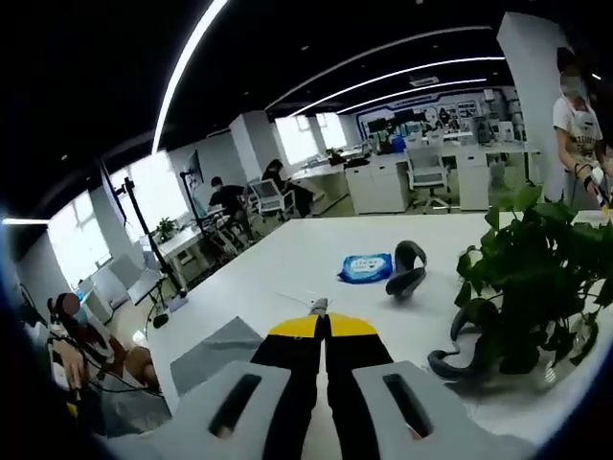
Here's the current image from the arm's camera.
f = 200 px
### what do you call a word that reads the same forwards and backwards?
a palindrome

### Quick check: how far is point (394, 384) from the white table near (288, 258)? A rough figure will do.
Approx. 3 ft.

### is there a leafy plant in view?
yes, on the right

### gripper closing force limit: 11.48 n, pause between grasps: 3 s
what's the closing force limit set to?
the closing force limit is 11.48 n.

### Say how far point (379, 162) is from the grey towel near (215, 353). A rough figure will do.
Approx. 9 ft.

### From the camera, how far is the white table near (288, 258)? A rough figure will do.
Approx. 3 ft.

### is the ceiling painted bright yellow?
no, it's dark

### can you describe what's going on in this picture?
it's a wide fisheye view of an office, with a gripper with yellow tips reaching over a white table. a blue and white packet, a dark curved object and a leafy green plant are on or around the table. a few people are around the room, and there are desks, chairs and long strip lights on a dark ceiling.

